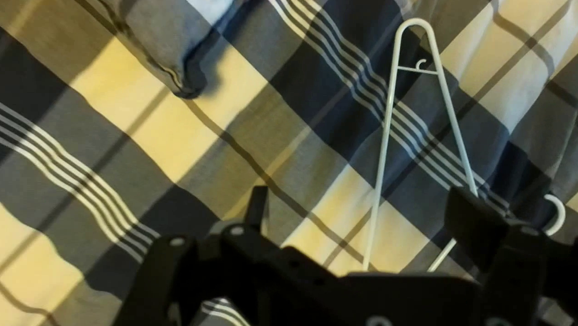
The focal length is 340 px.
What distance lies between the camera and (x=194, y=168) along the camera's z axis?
38.9 cm

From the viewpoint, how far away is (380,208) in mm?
425

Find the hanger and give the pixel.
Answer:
(384, 143)

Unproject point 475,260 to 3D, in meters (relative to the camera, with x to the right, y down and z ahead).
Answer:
(0.075, 0.039, 0.134)

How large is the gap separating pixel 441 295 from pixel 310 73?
1.022 feet

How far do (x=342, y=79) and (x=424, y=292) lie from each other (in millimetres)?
310

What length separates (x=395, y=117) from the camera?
392 mm

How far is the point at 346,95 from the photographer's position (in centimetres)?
37.7

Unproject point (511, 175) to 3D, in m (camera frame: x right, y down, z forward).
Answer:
(0.279, 0.016, 0.417)

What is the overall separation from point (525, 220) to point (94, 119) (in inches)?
21.12

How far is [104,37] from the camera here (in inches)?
14.14

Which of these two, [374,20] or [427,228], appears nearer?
[374,20]

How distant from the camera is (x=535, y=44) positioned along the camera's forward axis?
375 millimetres

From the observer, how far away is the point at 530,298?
0.253 feet

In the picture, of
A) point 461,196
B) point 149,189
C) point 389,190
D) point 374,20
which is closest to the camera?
point 461,196

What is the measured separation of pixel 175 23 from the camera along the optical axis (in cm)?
28.3

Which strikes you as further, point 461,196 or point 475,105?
point 475,105

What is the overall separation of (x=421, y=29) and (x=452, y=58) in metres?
0.048
